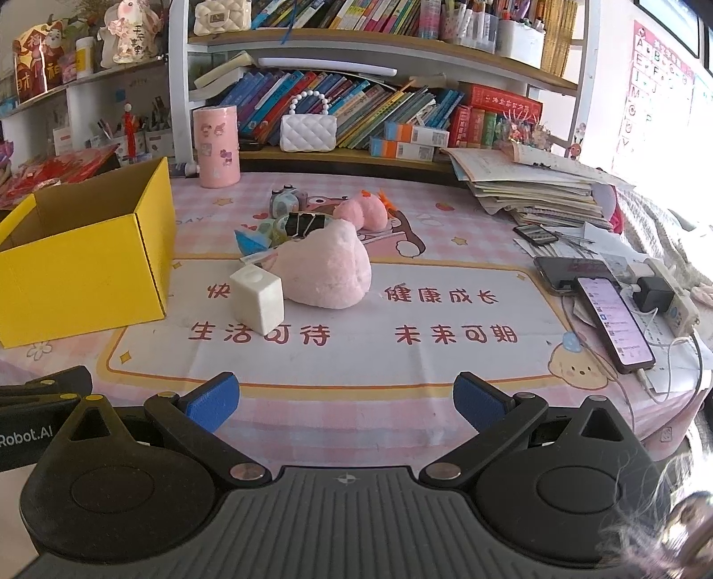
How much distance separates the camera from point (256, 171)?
73.5 centimetres

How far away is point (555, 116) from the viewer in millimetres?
739

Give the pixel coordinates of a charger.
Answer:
(655, 294)

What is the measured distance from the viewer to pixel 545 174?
0.514m

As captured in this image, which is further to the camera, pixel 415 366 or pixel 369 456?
pixel 415 366

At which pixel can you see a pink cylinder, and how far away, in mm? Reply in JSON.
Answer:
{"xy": [216, 147], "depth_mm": 564}

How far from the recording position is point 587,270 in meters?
0.410

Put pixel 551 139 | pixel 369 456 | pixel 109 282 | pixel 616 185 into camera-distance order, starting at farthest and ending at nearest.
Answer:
pixel 551 139 > pixel 616 185 > pixel 109 282 > pixel 369 456

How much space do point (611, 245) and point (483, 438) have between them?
2.242 feet

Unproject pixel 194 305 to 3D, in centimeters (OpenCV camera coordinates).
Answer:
(-16.2, 1.0, 33.5)

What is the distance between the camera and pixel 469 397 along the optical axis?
111 millimetres

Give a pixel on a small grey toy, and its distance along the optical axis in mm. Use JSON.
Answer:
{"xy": [285, 201], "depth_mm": 483}

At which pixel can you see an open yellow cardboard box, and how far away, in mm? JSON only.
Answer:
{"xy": [85, 272], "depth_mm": 244}

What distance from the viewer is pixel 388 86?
0.657m

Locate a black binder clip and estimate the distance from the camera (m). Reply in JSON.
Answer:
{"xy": [305, 223], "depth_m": 0.364}

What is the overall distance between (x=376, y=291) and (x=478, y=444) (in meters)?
0.314

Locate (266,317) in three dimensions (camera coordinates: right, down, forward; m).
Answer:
(-0.071, 0.020, 0.296)

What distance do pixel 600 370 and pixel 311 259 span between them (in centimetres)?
34.3

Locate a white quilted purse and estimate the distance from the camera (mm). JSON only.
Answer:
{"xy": [308, 129], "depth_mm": 671}

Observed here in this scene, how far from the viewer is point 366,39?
567mm

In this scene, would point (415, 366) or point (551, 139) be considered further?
point (551, 139)

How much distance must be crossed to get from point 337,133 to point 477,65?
1.352 feet

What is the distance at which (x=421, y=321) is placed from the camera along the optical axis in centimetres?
33.9
